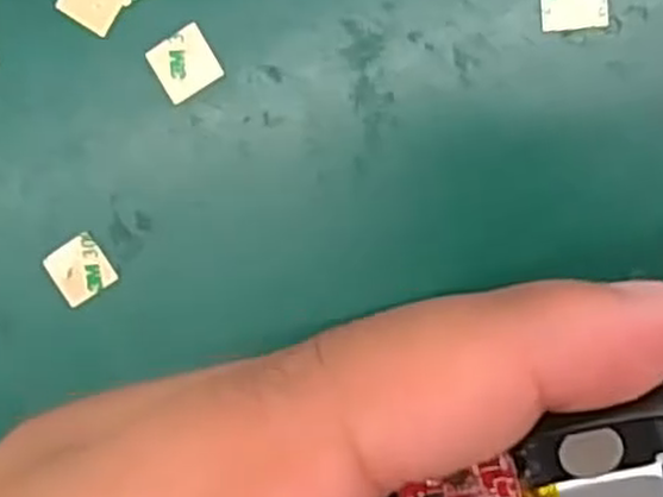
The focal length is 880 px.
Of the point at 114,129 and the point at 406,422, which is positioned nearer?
the point at 406,422

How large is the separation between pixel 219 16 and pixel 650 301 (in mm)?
152

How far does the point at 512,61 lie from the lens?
21.4 centimetres

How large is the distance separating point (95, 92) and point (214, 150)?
3.4cm

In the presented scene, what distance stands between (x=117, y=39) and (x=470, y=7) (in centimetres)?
8.9

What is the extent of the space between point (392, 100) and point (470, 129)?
0.020 metres

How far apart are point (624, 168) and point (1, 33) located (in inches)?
6.33

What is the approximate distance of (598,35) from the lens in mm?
212

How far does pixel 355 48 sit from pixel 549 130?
51 millimetres

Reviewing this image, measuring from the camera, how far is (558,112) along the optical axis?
0.215 metres

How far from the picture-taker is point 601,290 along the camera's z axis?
0.098 metres

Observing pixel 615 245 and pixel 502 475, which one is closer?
pixel 502 475

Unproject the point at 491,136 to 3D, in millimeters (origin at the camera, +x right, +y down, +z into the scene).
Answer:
(39, -28, 217)

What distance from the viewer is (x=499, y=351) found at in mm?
92

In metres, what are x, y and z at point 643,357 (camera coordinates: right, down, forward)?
(0.034, 0.012, 0.097)

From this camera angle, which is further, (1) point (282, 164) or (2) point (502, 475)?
(1) point (282, 164)

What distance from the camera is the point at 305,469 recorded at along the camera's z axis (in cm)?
8.8

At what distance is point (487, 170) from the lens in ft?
0.717

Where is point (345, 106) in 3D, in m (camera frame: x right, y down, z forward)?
(0.003, -0.035, 0.219)

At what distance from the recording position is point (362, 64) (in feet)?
0.715

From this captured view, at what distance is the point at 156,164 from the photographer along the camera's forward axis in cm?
22.6
